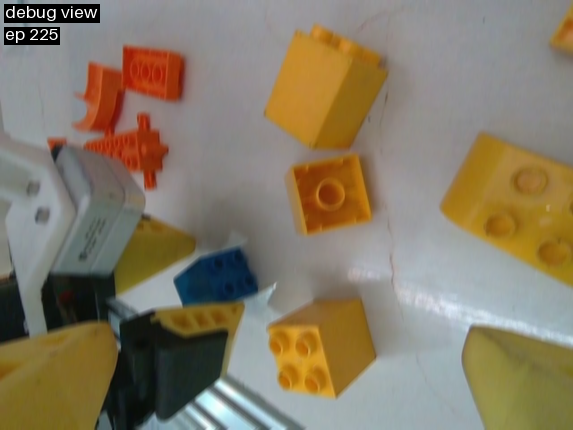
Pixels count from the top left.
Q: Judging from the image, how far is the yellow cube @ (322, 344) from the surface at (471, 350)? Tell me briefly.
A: About 69 mm apart.
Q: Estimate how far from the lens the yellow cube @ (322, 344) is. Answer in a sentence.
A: Its depth is about 148 mm.
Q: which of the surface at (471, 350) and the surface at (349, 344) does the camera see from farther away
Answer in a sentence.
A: That's the surface at (349, 344).
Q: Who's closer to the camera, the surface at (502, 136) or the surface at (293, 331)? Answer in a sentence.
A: It's the surface at (502, 136).
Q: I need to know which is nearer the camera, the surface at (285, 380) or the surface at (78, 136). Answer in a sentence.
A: The surface at (285, 380) is closest.
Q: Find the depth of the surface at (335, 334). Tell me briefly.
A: About 156 mm.
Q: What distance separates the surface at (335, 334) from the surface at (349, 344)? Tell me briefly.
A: About 11 mm.
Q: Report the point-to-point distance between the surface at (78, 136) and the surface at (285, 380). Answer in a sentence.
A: They're about 350 mm apart.
